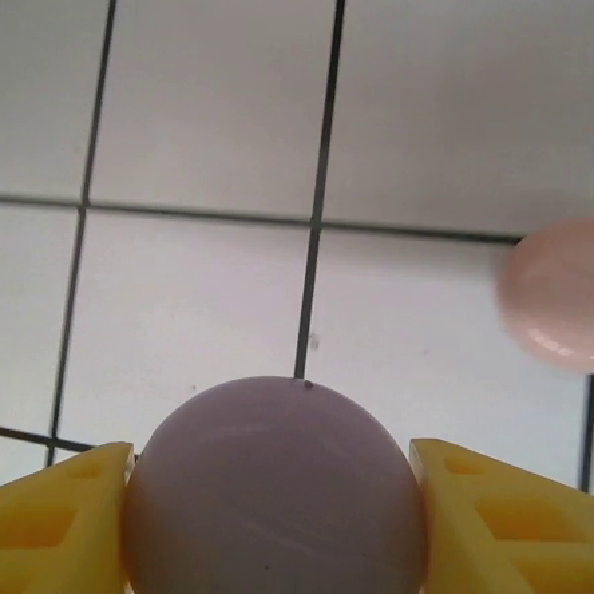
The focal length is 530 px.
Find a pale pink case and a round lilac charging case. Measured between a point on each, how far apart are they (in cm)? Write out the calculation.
Pale pink case: pixel (583, 293), depth: about 16.2 cm
Round lilac charging case: pixel (276, 467), depth: about 7.8 cm
Gap in the image plane: about 10.0 cm
Depth gap = 16.2 - 7.8 = 8.4 cm
Straight-line distance = sqrt(gap in the image plane^2 + depth gap^2) = sqrt(10.0^2 + 8.4^2) = 13.1 cm
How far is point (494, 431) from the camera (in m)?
0.183
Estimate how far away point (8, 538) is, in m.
0.072
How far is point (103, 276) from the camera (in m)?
0.220
